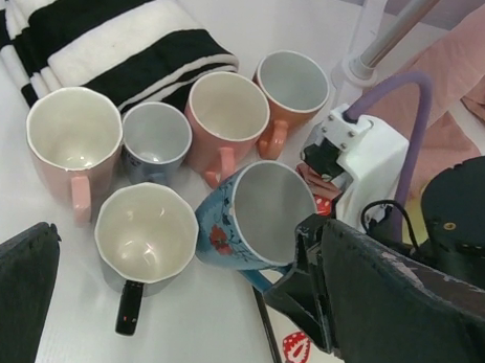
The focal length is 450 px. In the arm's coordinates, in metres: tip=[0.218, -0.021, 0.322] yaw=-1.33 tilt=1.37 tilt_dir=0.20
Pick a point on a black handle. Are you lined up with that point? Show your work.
Black handle: at (133, 289)
Going straight down, the gripper lands at: (135, 332)
Error right in the image ~ -0.004 m
Error up in the image ~ 0.031 m
Image right, in the arm's axes = (cos(yaw), sin(yaw)) = (cos(-1.33), sin(-1.33)) = (0.238, -0.971)
Image up, in the arm's axes = (-sin(yaw), cos(yaw)) = (0.971, 0.238)
Move = error right * image right + error up * image up = -0.004 * (0.238, -0.971) + 0.031 * (0.971, 0.238) = (0.029, 0.011) m
Target = tip + move = (0.218, -0.021) + (0.029, 0.011) = (0.247, -0.010) m
Length of the move = sqrt(0.029**2 + 0.011**2) = 0.031 m
Lined up (within 0.02 m)? 0.031 >= 0.02, so no
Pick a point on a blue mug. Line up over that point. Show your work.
Blue mug: at (250, 212)
Going straight down, the gripper lands at: (135, 332)
Error right in the image ~ 0.098 m
Error up in the image ~ 0.106 m
Image right, in the arm's axes = (cos(yaw), sin(yaw)) = (cos(-1.33), sin(-1.33)) = (0.238, -0.971)
Image up, in the arm's axes = (-sin(yaw), cos(yaw)) = (0.971, 0.238)
Move = error right * image right + error up * image up = 0.098 * (0.238, -0.971) + 0.106 * (0.971, 0.238) = (0.126, -0.070) m
Target = tip + move = (0.218, -0.021) + (0.126, -0.070) = (0.344, -0.091) m
Length of the move = sqrt(0.126**2 + (-0.070)**2) = 0.144 m
Lined up to begin with (within 0.02 m)? 0.144 >= 0.02, so no
